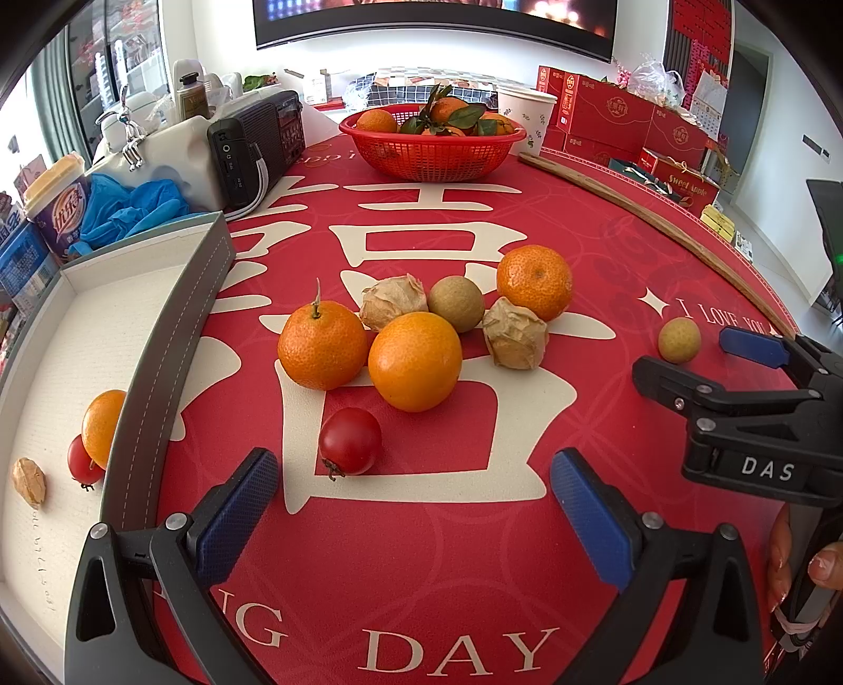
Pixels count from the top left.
1. Determine the 3D coordinates of the tangerine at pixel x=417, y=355 in the camera frame, defined as x right, y up, z forward, and express them in centimeters.
[0.1, 0.2, 10.7]
